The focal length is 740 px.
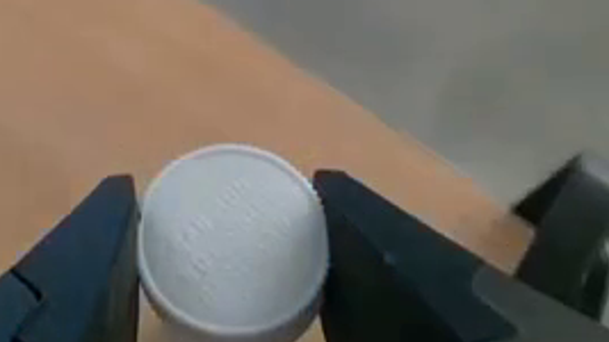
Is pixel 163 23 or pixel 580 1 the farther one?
pixel 580 1

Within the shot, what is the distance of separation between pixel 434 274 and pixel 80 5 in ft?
0.447

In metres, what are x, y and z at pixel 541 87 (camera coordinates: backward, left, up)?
(-1.399, -0.408, 0.152)

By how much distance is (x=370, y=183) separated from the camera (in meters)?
0.182

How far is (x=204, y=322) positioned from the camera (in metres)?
0.095

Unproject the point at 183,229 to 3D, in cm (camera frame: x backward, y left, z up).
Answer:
(-10.0, 1.6, -0.8)

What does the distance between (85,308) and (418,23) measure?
1387 mm

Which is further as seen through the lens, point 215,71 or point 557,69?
point 557,69

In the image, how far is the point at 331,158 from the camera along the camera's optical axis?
0.182m

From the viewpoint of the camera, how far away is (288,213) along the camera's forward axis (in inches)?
4.05

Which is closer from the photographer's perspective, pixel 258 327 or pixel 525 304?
pixel 525 304

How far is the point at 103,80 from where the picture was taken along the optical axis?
0.177 metres

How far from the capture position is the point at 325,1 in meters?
1.381

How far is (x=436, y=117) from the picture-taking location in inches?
52.30

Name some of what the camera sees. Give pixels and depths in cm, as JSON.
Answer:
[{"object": "bottle", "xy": [229, 245], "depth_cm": 10.0}]

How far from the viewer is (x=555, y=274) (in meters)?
0.147

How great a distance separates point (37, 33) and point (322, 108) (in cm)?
7.5

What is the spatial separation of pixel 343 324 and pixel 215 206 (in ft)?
0.076
